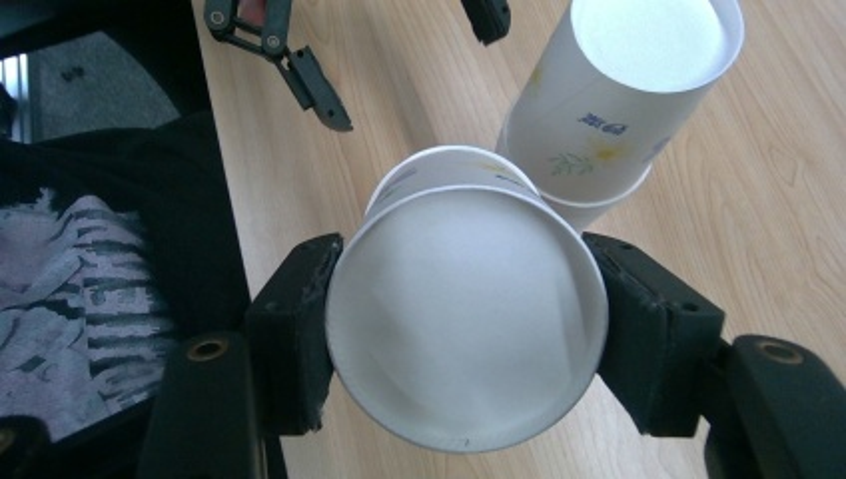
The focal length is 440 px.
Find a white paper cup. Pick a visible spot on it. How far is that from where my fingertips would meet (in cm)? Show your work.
Where the fingertips would meet: pixel (456, 264), depth ~ 11.2 cm
White paper cup: pixel (467, 302), depth ~ 8.1 cm
Forward = object depth - fingertip depth = 8.1 - 11.2 = -3.1 cm
Right of the fingertips ~ 0.0 cm
Down from the fingertips ~ 0.5 cm
Straight-line distance = sqrt(forward**2 + right**2 + down**2) = sqrt((-3.1)**2 + 0.0**2 + 0.5**2) = 3.1 cm
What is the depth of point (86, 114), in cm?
101.0
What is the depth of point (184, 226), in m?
0.346
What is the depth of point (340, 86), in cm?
33.5
